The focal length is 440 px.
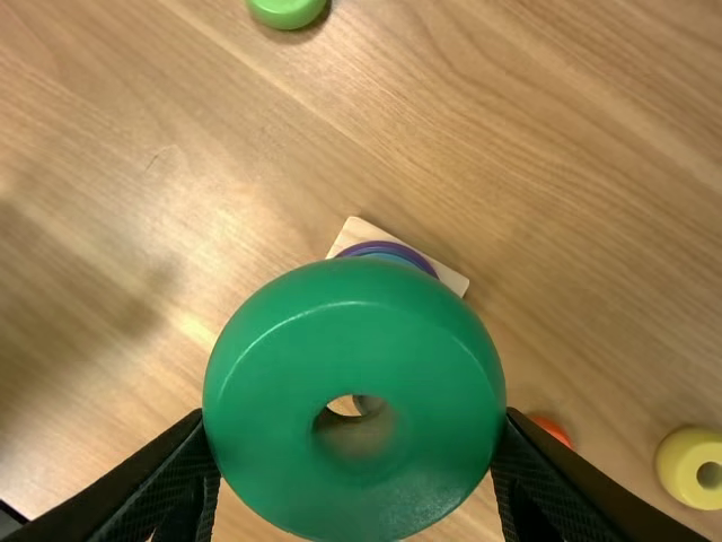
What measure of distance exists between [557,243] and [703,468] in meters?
0.168

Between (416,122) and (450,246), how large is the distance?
0.082 m

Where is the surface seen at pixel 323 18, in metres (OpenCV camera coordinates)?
(-0.020, -0.162, 0.276)

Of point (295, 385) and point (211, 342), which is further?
point (211, 342)

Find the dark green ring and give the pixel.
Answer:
(282,338)

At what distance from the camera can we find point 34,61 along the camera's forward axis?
284 mm

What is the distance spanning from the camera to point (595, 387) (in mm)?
284

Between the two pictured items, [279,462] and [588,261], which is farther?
[588,261]

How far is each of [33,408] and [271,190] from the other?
8.75 inches

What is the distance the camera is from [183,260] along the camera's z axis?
288mm

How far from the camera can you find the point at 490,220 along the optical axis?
0.281m

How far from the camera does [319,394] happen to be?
0.085m

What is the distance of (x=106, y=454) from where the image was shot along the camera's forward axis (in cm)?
29.7

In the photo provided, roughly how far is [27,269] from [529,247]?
0.333 metres

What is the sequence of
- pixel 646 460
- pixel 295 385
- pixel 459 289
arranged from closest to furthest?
pixel 295 385, pixel 459 289, pixel 646 460

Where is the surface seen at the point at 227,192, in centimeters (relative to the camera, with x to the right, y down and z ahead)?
(-8.2, -5.2, 28.5)

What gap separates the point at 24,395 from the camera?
29.7 cm

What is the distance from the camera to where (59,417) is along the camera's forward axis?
297 mm
